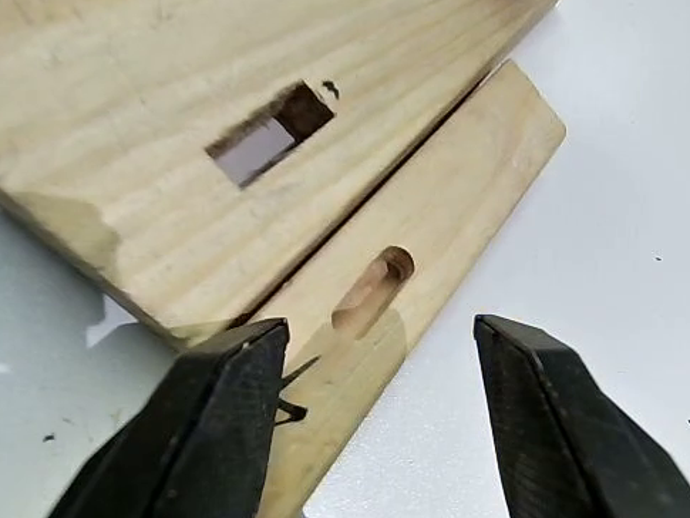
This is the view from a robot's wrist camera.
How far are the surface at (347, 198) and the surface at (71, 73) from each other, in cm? approx. 7.0 centimeters
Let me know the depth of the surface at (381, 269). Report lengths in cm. approx. 13.1 centimeters
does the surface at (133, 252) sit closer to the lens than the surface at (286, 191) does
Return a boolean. true
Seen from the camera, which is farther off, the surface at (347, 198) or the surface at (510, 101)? the surface at (510, 101)
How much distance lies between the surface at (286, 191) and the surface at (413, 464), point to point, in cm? approx. 8.6 centimeters
